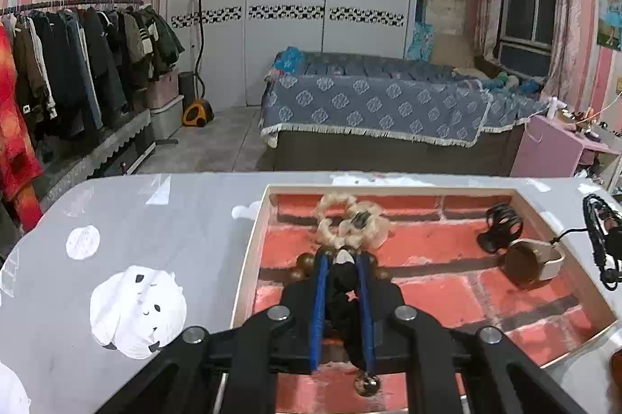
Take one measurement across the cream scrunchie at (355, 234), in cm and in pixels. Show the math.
Physical span ≈ 7.3 cm
Edges: (318, 220), (388, 220)
Span in the image = 388 - 318 = 70 px
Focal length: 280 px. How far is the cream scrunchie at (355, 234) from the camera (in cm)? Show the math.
Depth = focal length × physical span / span in the image = 280 × 7.3 / 70 = 29.2 cm
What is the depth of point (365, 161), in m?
1.586
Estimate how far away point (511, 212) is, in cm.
26.7
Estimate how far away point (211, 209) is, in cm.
31.5
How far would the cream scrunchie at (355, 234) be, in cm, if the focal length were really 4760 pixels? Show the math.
Depth = focal length × physical span / span in the image = 4760 × 7.3 / 70 = 496.4 cm
